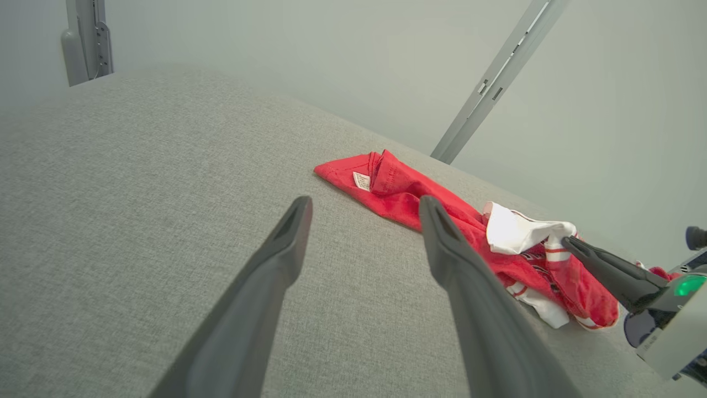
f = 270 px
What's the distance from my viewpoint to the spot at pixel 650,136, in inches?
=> 28.3 inches from the camera.
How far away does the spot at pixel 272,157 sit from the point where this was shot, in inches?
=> 11.7 inches.
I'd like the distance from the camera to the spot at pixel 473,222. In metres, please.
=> 0.296 metres or so.
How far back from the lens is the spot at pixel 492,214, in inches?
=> The spot at pixel 492,214 sits about 12.0 inches away.
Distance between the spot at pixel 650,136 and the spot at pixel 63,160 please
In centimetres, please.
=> The distance is about 120.1 centimetres.
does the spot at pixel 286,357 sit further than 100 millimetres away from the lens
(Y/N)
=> Y
